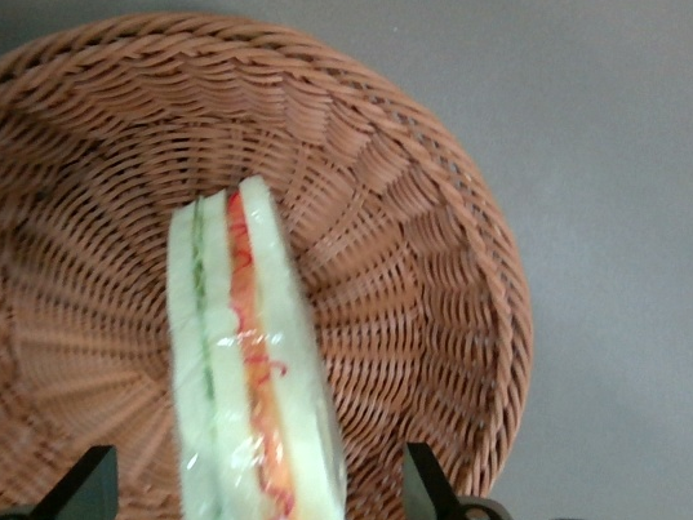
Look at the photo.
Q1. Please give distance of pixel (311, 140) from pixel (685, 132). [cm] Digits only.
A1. 18.9

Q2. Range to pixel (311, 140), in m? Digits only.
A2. 0.229

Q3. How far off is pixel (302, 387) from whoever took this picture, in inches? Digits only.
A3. 6.9

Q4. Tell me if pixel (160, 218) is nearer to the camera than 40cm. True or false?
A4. true

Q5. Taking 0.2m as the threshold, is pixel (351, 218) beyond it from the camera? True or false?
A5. true

